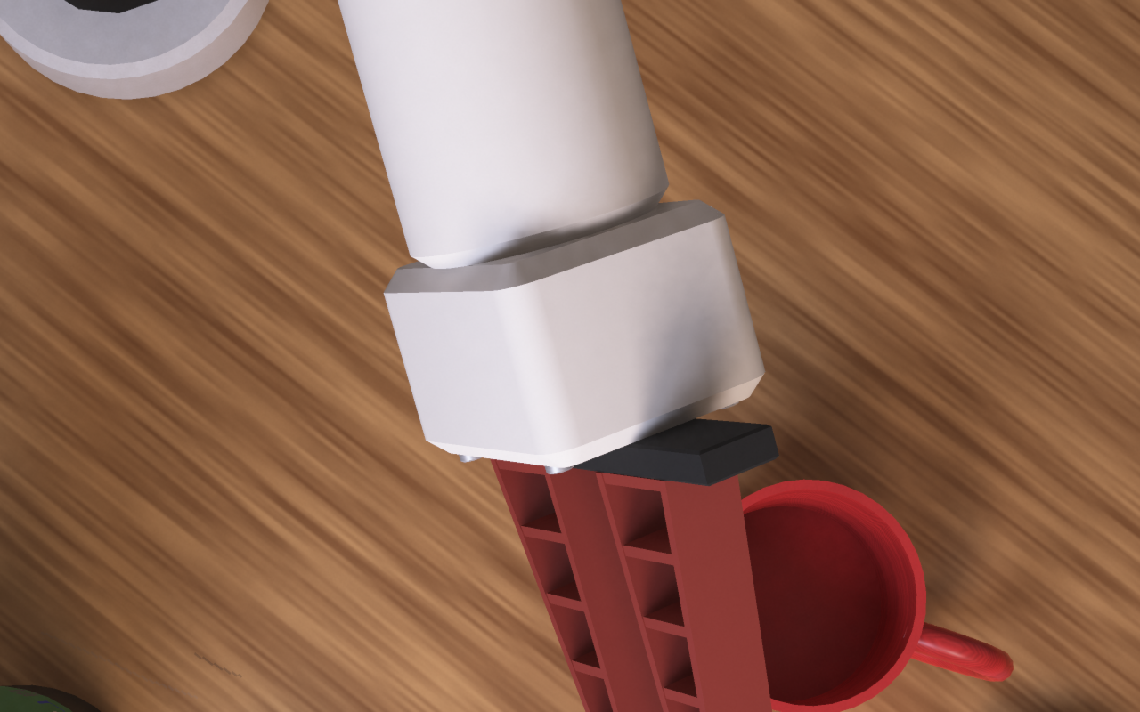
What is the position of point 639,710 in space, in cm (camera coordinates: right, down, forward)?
(1.3, 6.6, 40.7)

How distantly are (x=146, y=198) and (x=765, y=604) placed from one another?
26.2cm

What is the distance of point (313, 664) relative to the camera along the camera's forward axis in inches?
29.58

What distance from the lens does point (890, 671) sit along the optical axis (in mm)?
672

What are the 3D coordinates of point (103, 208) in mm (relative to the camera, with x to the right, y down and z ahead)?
(-166, -52, 773)

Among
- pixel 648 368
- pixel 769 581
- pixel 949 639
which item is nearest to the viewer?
pixel 648 368

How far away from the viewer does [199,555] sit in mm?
756

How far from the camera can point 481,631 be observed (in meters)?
0.753

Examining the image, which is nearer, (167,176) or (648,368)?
(648,368)

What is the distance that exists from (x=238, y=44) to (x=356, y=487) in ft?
0.536

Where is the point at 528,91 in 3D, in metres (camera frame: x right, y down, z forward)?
(-0.007, -0.044, 0.358)

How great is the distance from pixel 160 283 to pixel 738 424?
1.466ft

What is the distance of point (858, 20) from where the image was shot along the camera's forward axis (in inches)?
30.86

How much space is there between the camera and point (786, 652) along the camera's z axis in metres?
0.748

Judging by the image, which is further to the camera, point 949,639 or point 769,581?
point 769,581

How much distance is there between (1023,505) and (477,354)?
0.431m

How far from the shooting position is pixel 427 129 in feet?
1.190

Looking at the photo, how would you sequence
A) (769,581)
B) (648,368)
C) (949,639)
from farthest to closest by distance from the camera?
1. (769,581)
2. (949,639)
3. (648,368)

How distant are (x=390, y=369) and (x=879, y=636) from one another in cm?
19.3

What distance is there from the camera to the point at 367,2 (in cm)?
36.3

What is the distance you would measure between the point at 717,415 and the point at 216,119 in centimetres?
20.8

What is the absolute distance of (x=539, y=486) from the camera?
419 mm
